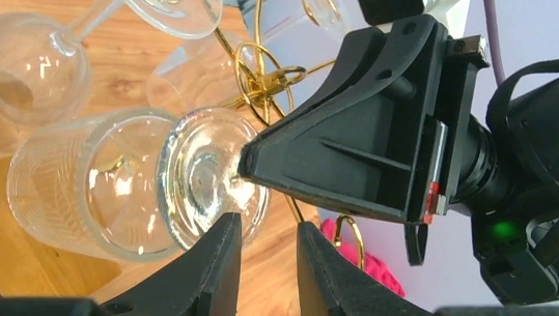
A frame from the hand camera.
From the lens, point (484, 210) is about 28.8 cm away.
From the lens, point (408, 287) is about 90.3 cm away.
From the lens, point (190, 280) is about 8.7 cm away.
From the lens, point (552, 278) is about 28.3 cm away.
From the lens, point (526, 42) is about 72.1 cm away.
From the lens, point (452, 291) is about 85.9 cm away.
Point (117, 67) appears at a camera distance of 60.1 cm.
